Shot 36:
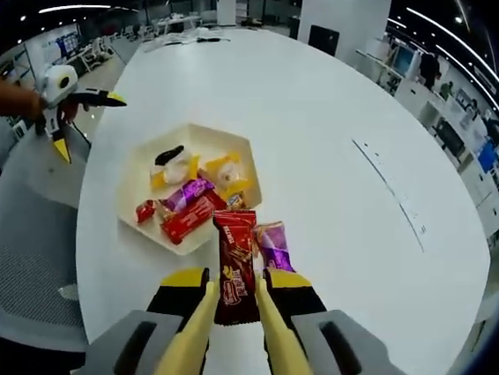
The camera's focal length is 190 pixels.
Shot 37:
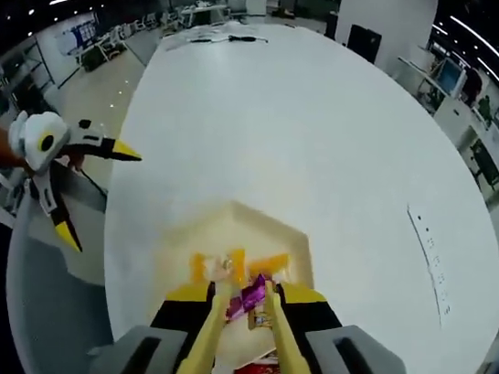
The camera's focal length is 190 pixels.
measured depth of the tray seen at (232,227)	27 centimeters
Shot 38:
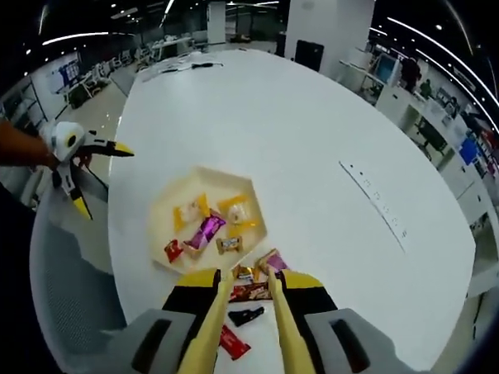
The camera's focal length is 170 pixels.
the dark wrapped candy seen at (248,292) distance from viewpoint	23 centimeters
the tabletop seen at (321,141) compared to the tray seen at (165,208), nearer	the tray
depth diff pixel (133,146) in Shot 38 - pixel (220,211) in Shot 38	13 centimeters
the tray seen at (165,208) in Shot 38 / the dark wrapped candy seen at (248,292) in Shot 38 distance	22 centimeters
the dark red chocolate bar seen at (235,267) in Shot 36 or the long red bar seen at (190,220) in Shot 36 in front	the dark red chocolate bar
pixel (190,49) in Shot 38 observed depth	374 centimeters
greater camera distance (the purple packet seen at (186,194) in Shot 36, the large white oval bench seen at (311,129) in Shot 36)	the large white oval bench
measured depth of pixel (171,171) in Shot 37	34 centimeters
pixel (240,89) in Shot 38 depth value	66 centimeters
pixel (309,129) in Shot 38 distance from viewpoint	50 centimeters
